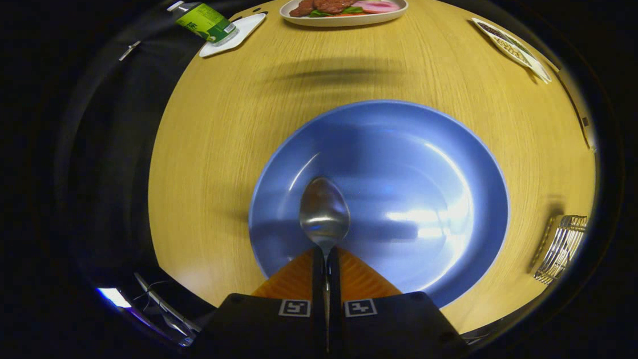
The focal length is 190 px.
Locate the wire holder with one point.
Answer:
(562,246)

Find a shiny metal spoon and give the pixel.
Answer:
[324, 215]

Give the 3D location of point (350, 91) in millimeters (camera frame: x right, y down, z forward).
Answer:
(29, -97, 160)

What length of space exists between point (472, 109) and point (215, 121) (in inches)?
11.65

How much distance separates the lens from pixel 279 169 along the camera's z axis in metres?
0.14

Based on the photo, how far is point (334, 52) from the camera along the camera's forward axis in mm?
168

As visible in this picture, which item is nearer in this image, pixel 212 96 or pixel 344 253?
pixel 344 253

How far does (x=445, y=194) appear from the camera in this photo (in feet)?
0.41

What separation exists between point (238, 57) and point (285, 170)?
24.5 centimetres

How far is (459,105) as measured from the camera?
0.13 metres

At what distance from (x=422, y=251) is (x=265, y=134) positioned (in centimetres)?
19.4

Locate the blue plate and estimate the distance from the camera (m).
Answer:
(415, 154), 0.132 m

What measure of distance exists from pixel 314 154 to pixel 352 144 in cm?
3.2

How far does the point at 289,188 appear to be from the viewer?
15.4 centimetres

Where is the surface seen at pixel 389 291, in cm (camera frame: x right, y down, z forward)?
(3.5, 6.5, 7.3)

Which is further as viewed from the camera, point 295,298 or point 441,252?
point 441,252

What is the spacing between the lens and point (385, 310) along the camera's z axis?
0.05 meters

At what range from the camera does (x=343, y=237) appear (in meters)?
0.14

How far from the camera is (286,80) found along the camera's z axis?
18.0 cm

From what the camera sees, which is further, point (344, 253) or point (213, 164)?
point (213, 164)
